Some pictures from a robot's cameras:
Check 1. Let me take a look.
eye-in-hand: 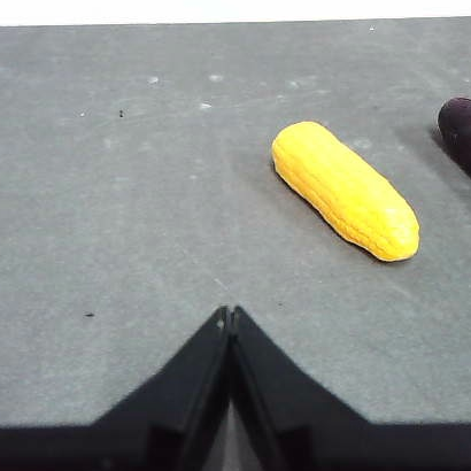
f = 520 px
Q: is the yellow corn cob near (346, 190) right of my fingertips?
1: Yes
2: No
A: 1
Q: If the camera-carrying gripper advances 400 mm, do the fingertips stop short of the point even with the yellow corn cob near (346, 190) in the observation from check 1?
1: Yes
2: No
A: 2
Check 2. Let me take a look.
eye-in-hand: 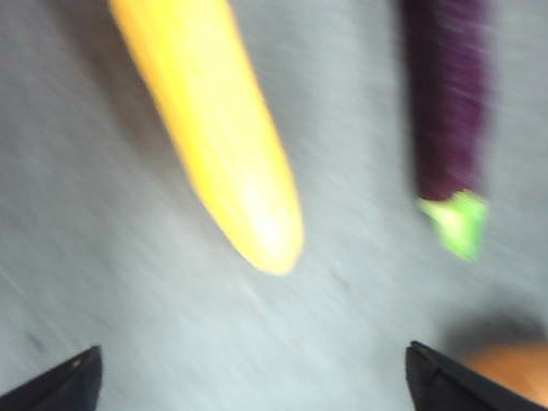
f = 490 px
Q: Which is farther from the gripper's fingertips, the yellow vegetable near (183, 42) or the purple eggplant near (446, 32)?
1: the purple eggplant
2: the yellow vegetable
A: 1
